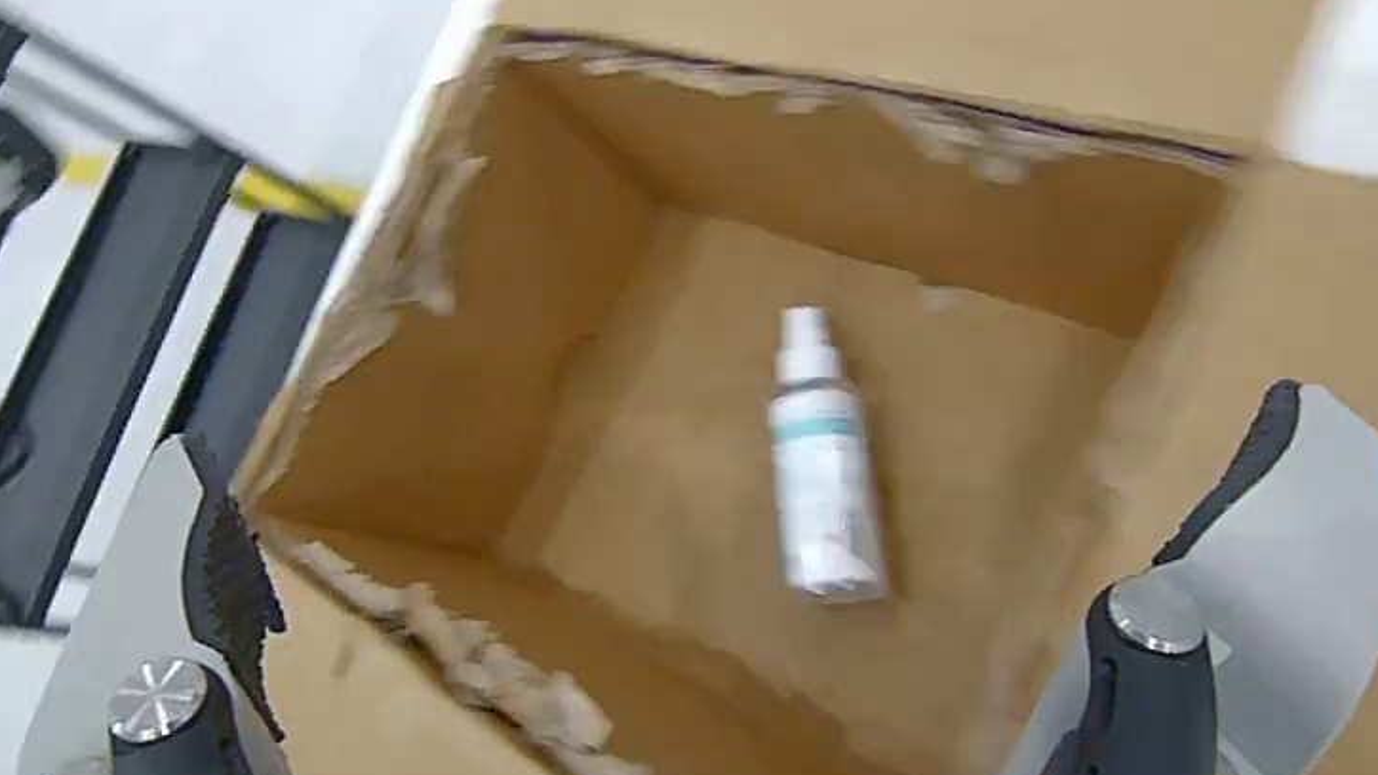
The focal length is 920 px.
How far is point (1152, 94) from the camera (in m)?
0.24
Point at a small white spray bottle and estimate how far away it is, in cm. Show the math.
Pixel: (821, 482)
Opposite edges: (807, 307), (838, 603)
Size in pixels = sqrt((838 - 807)**2 + (603 - 307)**2) = 298 px
Actual size ~ 12.8 cm
Distance = focal length * actual size / size in pixels = 920 * 12.8 / 298 = 39.5 cm
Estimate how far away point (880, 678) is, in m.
0.38
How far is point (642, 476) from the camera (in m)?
0.47
